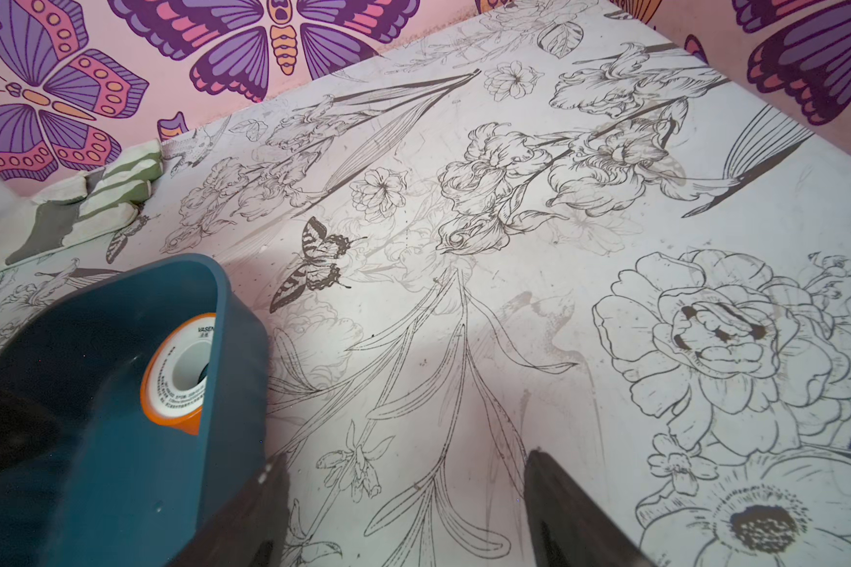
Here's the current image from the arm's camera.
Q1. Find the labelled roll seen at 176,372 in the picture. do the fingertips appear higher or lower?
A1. lower

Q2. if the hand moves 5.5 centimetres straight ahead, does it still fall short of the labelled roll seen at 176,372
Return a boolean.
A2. true

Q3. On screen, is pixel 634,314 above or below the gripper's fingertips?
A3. above

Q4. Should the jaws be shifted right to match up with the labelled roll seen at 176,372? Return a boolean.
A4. false

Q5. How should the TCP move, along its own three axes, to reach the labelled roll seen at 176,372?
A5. left: 15.5 centimetres; down: 5.7 centimetres; forward: 10.8 centimetres

